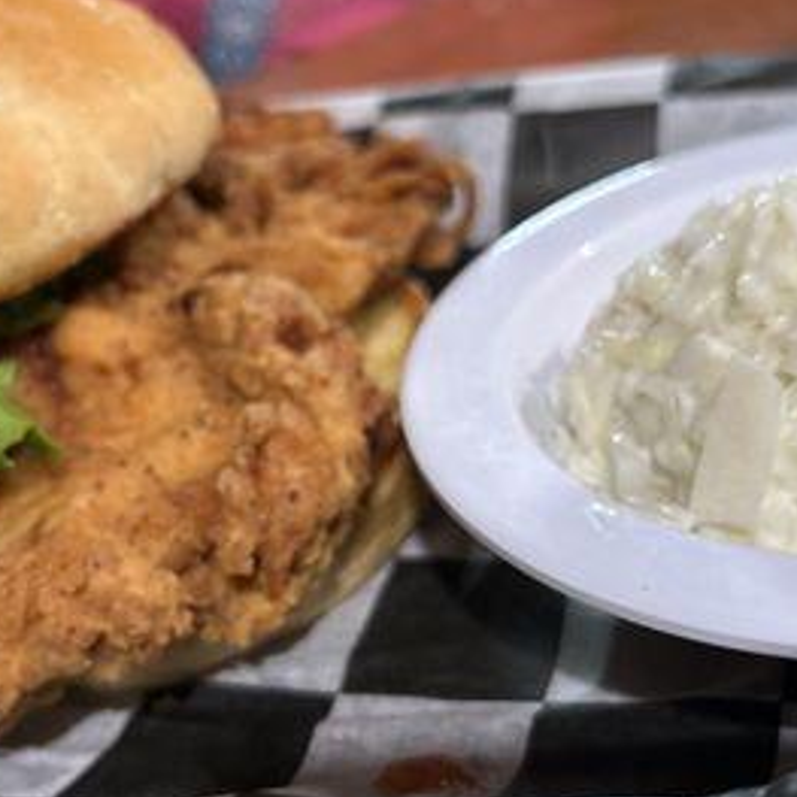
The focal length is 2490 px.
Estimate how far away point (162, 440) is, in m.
0.410
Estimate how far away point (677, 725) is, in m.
0.370
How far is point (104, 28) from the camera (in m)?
0.433
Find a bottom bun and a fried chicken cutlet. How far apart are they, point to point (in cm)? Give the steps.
Bottom bun: pixel (356, 540), depth ≈ 41.7 cm
Fried chicken cutlet: pixel (159, 443), depth ≈ 40.9 cm
Gap in the image plane ≈ 3.6 cm
Depth gap = 41.7 − 40.9 = 0.8 cm
Straight-line distance = √(gap in the image plane² + depth gap²) = √(3.6² + 0.8²) = 3.7 cm
